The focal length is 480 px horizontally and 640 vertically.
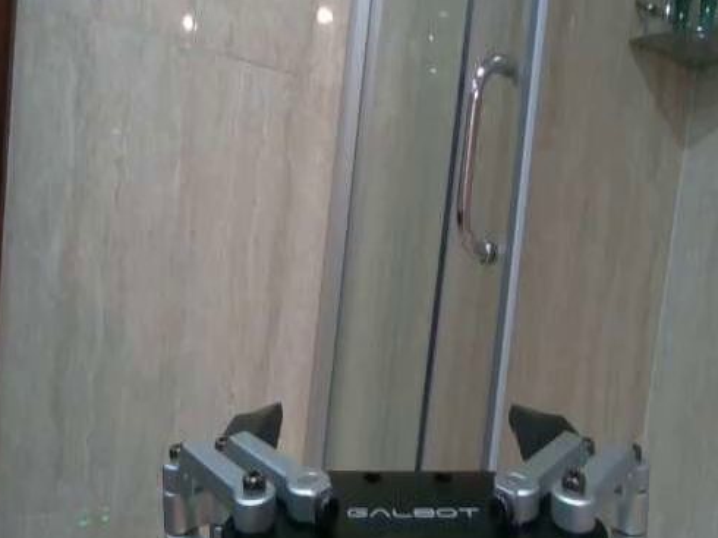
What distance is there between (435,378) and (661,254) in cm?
86.0

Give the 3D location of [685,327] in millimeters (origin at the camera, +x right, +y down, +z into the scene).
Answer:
(722, 97, 1027)

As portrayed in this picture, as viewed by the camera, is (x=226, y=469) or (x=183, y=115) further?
(x=183, y=115)

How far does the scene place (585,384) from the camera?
1066 millimetres

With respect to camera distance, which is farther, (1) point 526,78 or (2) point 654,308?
(2) point 654,308

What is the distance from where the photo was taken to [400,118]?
2.872 ft

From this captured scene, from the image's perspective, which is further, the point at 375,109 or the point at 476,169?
the point at 375,109

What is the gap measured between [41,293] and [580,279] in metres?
1.025

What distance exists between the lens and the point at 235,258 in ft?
2.702

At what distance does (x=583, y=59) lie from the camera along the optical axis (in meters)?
0.989

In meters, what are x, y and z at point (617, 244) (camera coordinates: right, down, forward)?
(0.587, -0.043, 1.057)

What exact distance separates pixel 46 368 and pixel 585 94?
108.1 cm

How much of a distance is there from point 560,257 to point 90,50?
0.925 metres

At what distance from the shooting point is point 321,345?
860 millimetres

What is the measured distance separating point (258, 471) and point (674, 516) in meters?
1.172

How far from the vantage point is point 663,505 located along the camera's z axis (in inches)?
40.46

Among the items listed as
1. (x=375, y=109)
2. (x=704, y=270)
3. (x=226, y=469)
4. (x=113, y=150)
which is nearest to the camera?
(x=226, y=469)

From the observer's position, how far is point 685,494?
989 millimetres

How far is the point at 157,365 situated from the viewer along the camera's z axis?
0.802m

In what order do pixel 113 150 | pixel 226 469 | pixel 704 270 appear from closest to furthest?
pixel 226 469, pixel 113 150, pixel 704 270

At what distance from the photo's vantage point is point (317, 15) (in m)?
0.825

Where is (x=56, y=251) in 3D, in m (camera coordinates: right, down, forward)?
(-0.468, -0.021, 0.744)

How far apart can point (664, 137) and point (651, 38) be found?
0.571 ft
